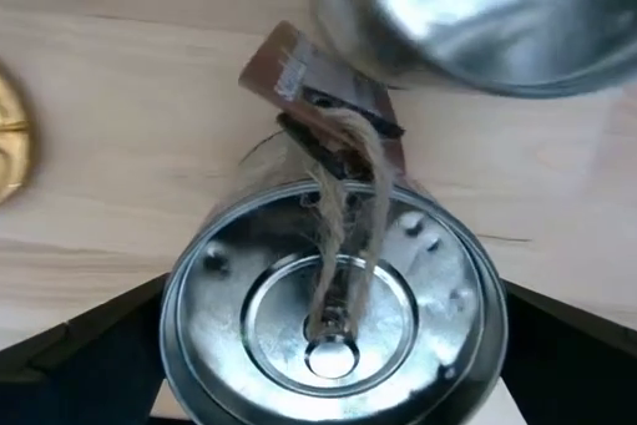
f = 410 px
Question: How far from the tips of my gripper is the spot at 329,337, in metres?
Answer: 0.023

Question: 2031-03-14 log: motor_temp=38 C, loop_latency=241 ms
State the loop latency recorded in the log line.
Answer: The recorded loop latency is 241 ms.

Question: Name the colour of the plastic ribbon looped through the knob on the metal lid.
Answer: It's tan, fibrous twine, not plastic ribbon.

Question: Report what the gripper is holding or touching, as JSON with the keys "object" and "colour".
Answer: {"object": "round metal container with a lid", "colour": "silver"}

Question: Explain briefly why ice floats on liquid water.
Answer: Ice floats because water expands as it freezes, making ice less dense than liquid water.

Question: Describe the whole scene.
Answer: A round, shiny silver container with a lid sits between two black gripper fingers above a pale wooden surface. Twine is looped at the knob on the lid, with a brown tag beside it. Another silver metal object is partly visible at the top right, and a gold-coloured round object is at the left edge.

